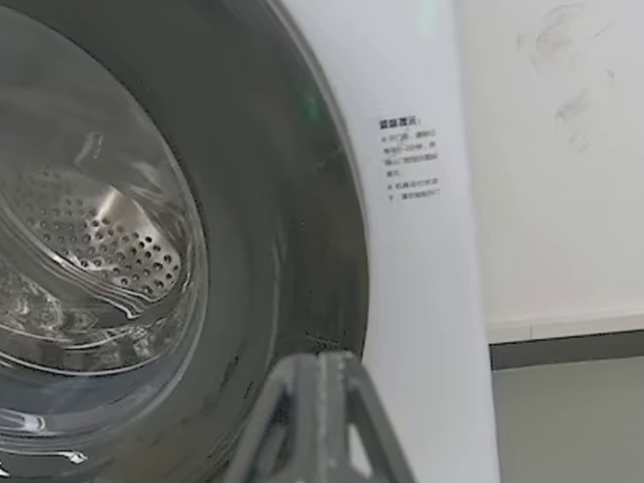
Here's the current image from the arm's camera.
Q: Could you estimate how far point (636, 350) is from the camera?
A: Its depth is about 111.3 centimetres.
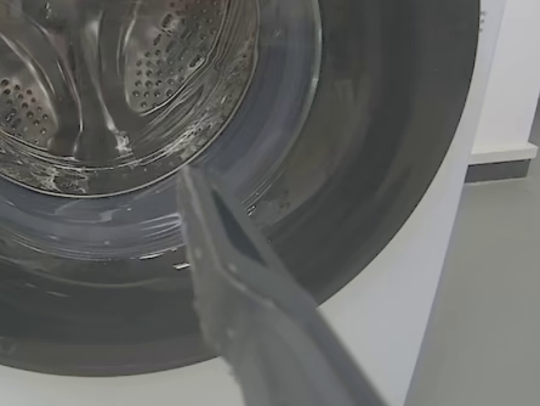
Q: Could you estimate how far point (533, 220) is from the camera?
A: Its depth is about 131.6 centimetres.
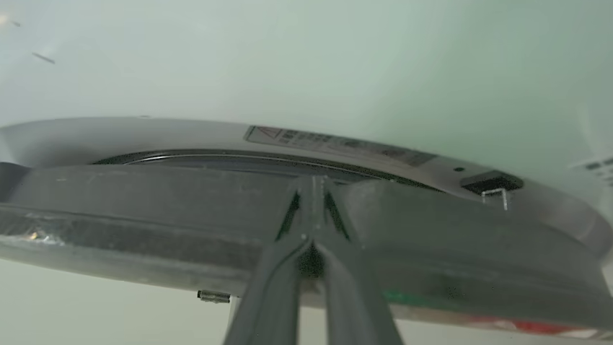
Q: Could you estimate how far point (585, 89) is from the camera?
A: Its depth is about 10.3 centimetres.
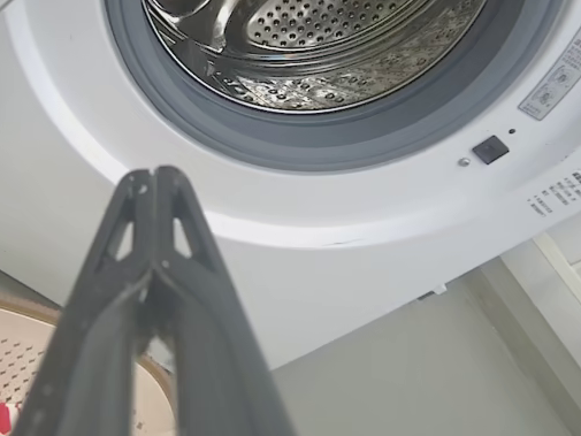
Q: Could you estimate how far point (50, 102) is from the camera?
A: Its depth is about 46.5 centimetres.
